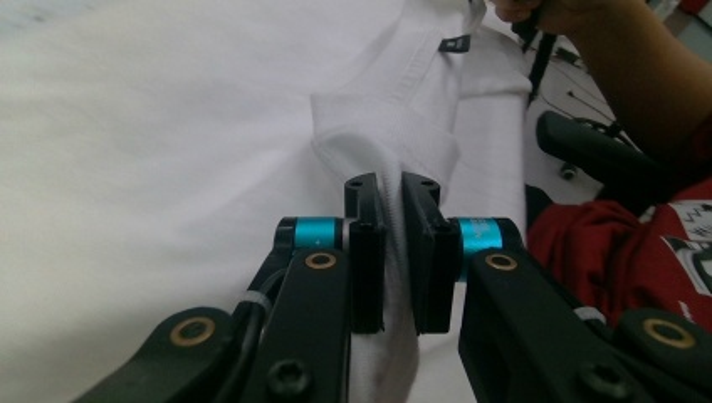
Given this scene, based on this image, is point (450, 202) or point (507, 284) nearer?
point (507, 284)

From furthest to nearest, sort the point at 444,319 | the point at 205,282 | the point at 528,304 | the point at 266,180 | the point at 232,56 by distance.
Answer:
the point at 232,56 → the point at 266,180 → the point at 205,282 → the point at 444,319 → the point at 528,304

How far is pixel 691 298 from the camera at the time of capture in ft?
0.715

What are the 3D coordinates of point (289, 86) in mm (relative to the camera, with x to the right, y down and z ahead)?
(-40, -71, 225)

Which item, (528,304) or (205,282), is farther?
(205,282)

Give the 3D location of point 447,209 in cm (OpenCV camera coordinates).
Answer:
(4.8, 0.4, 18.7)

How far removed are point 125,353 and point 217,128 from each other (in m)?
0.111

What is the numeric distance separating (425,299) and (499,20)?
18.45 inches

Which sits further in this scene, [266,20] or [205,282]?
[266,20]

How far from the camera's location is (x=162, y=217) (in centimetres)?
13.8

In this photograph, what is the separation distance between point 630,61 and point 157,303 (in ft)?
1.452

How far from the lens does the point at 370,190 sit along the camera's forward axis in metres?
0.098

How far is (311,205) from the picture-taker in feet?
0.531

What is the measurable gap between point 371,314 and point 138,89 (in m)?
0.173

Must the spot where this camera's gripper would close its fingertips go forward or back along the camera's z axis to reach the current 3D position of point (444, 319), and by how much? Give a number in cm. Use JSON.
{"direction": "back", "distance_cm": 2.8}

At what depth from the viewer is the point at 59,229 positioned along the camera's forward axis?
124mm

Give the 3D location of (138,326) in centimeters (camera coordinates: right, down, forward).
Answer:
(-6.5, 3.8, 10.9)

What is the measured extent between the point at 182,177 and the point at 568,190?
161.1 cm

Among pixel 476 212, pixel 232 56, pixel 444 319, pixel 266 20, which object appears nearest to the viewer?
pixel 444 319

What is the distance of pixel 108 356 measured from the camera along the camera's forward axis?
4.01 inches

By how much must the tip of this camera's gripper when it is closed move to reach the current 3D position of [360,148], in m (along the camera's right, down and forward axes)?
(-0.009, -0.026, 0.021)

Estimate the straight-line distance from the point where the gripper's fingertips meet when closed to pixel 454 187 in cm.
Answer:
10.1

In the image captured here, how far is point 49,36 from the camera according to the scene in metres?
0.196

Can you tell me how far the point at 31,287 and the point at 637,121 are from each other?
1.632 feet

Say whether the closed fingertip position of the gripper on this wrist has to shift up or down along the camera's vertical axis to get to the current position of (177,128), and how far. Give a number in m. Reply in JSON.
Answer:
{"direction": "up", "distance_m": 0.041}

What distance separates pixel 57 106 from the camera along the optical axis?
16.2 centimetres

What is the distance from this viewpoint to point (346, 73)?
255 mm
